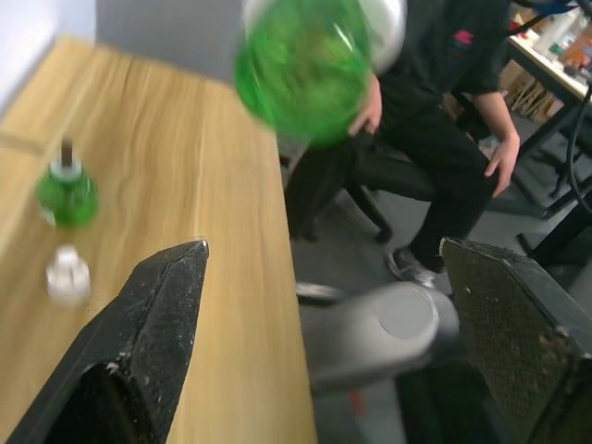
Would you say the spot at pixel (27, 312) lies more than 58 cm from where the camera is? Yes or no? No
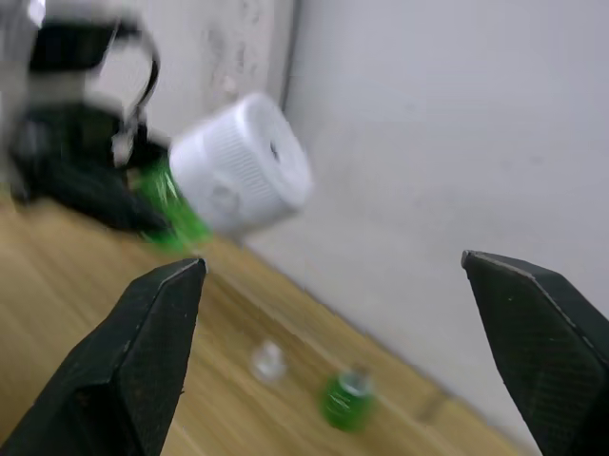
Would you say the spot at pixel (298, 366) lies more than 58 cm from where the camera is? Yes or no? No
